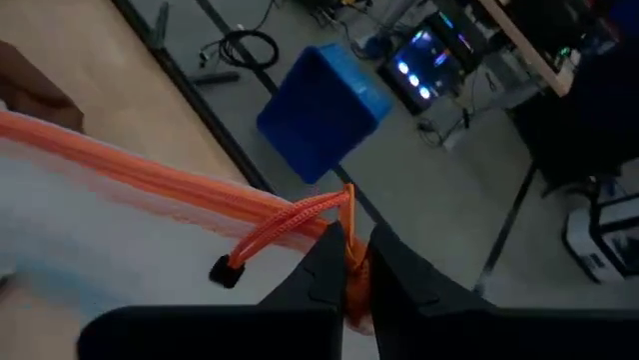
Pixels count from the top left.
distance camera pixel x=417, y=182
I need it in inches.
Close to 90.9 in.

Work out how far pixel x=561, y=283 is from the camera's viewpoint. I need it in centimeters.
274.2 cm from the camera.

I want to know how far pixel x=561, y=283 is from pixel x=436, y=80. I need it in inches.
Best guess: 80.4 in.

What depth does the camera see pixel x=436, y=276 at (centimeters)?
It's about 6.8 cm away.

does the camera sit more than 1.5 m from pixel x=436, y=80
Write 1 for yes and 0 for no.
1

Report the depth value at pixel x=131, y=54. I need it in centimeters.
Roughly 54.3 cm from the viewpoint.

